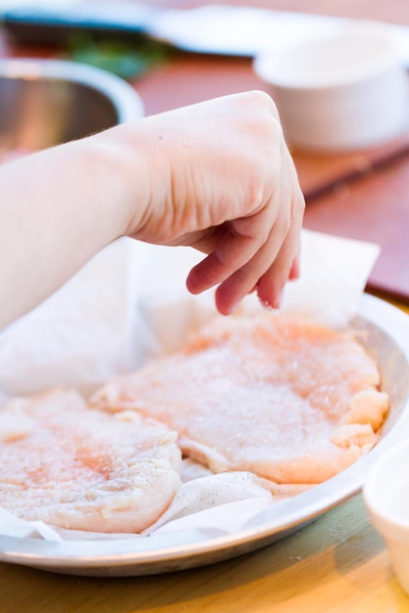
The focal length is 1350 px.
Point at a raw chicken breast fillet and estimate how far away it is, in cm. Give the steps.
Position in the image: (263, 399)
Endpoints: (104, 387), (386, 407)
Apparent size = sqrt((386 - 104)^2 + (407 - 387)^2) = 283 px
Actual size: about 14.9 cm
Distance from the camera = focal length * actual size / apparent size = 1350 * 14.9 / 283 = 71.1 cm
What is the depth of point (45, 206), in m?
0.583
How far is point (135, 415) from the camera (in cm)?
72.4
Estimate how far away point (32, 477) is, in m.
0.679
